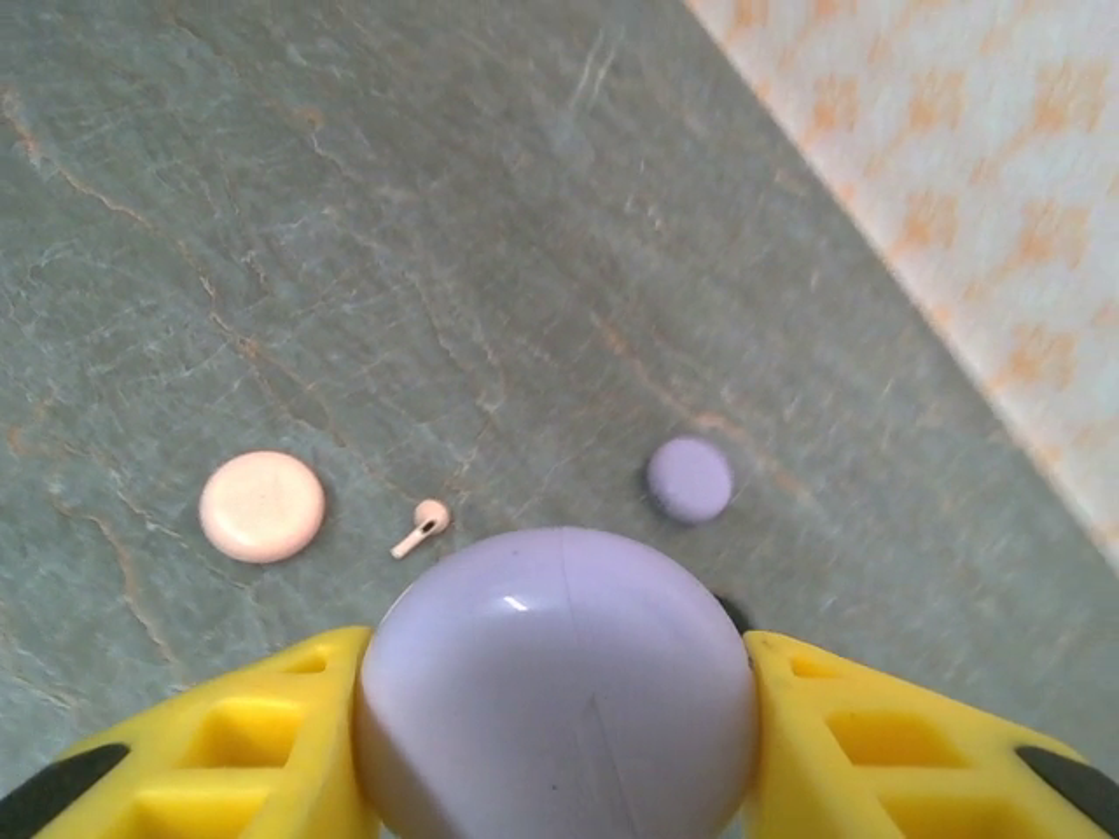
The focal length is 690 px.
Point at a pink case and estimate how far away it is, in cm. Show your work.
Location: (264, 504)
Edges: (263, 451), (263, 563)
Span in pixels = 563 − 451 = 112 px
Real span ≈ 4.8 cm
Depth = focal length × real span / span in pixels = 690 × 4.8 / 112 = 29.6 cm
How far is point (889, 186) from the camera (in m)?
0.60
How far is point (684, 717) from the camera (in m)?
0.07
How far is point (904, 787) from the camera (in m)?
0.06
